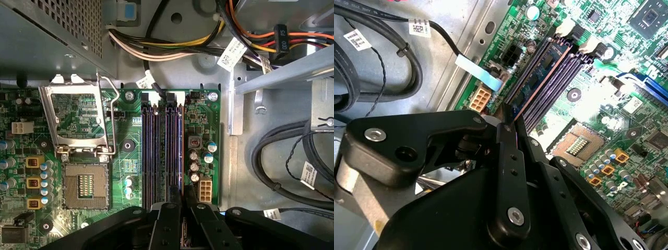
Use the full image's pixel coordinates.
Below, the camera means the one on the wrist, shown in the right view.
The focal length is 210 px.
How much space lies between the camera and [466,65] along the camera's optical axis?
0.142 meters

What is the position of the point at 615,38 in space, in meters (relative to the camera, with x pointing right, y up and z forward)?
(0.084, 0.063, 0.150)

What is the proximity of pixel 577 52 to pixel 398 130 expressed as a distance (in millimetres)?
122

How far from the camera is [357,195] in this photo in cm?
6.7

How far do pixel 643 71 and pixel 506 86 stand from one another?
0.363ft

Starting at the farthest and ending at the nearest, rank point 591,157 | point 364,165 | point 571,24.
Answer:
point 591,157, point 571,24, point 364,165

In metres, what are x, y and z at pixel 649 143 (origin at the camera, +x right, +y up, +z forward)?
(0.145, -0.018, 0.199)

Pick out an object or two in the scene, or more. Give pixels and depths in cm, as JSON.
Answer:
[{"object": "ram", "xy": [540, 78], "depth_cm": 15.3}]

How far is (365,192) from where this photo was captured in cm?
6.4

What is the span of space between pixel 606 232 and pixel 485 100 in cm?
11.4

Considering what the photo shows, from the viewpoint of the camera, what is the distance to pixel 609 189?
0.231m

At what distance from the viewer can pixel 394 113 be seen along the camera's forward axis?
18.9 cm

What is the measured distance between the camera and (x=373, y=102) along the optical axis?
0.170m

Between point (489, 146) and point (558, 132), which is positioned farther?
point (558, 132)

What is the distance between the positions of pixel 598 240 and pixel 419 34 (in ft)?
0.507

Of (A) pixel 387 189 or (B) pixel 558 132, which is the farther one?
(B) pixel 558 132

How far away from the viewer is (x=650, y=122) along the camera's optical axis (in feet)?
0.616

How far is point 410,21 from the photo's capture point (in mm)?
134
